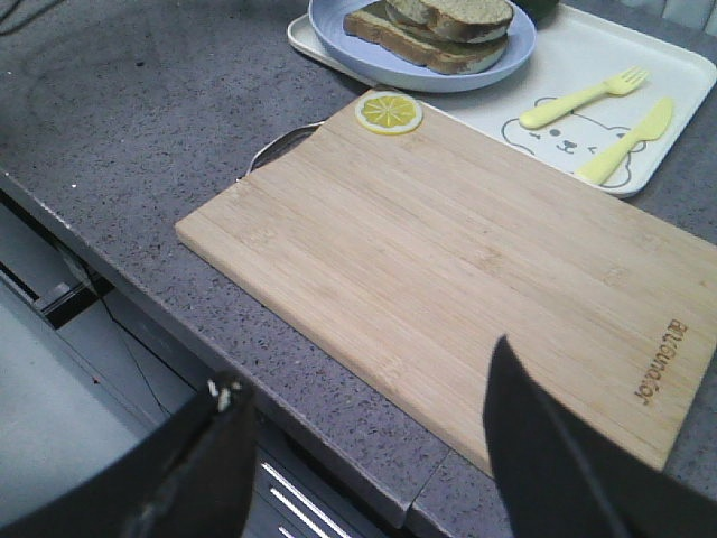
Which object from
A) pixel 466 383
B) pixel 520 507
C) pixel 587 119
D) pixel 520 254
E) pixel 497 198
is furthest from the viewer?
pixel 587 119

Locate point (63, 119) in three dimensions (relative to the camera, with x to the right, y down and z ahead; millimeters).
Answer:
(-251, -117, 478)

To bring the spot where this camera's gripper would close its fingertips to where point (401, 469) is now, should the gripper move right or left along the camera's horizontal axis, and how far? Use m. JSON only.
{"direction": "right", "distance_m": 0.022}

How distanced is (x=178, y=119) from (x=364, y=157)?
0.17m

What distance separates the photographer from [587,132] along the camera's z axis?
0.50 meters

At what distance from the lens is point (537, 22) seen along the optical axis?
620 millimetres

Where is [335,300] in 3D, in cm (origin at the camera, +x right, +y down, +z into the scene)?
(-1.3, 2.9, 35.2)

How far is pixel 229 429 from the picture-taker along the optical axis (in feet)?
0.32

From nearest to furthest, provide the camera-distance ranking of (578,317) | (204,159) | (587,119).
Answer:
1. (578,317)
2. (204,159)
3. (587,119)

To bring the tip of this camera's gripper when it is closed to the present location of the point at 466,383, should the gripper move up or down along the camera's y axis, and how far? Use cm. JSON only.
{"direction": "down", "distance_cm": 4.2}

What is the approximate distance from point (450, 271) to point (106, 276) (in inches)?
9.81

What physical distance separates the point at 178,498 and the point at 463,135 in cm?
42.7

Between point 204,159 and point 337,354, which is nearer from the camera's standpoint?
point 337,354

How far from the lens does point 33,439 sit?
3.653ft

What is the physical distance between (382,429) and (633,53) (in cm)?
49.9

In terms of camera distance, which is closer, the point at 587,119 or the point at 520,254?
the point at 520,254

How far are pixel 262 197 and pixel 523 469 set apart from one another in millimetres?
339

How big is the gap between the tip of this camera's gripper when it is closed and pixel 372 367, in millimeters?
211

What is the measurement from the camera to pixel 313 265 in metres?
0.37

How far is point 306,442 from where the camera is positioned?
32.3 centimetres

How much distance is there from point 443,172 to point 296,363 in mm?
194

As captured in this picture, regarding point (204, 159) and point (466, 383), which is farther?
point (204, 159)

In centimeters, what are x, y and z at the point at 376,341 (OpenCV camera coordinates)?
(1.3, 5.2, 33.4)

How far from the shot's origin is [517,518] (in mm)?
97

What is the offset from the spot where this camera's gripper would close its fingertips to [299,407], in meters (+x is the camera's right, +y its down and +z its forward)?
(-0.035, 0.056, 0.204)

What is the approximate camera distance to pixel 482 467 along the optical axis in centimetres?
30.0

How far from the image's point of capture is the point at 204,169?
44.7 cm
